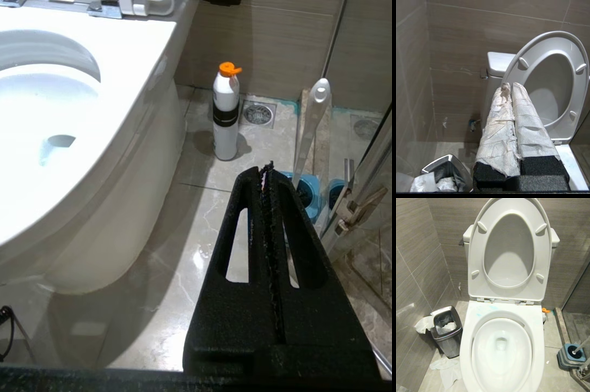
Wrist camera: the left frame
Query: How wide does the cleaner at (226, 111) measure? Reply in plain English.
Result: In reality, the cleaner at (226, 111) is 0.063 m wide.
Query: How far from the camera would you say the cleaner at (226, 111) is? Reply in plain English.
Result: Along the camera's viewing axis, the cleaner at (226, 111) is 0.789 m out.
